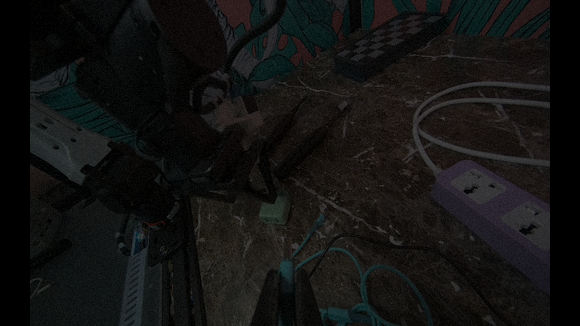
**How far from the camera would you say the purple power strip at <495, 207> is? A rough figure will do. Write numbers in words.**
one hundred ninety-two millimetres

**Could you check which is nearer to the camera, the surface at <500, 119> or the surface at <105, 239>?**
the surface at <500, 119>

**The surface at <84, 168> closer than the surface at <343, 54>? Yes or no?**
yes

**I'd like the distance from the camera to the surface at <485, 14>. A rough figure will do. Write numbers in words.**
four hundred thirty-eight millimetres

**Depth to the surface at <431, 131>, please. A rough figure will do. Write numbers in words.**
three hundred twelve millimetres

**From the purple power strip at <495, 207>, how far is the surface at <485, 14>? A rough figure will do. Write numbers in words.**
four hundred seventy-seven millimetres

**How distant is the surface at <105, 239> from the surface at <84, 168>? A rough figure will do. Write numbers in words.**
two hundred thirty-eight millimetres

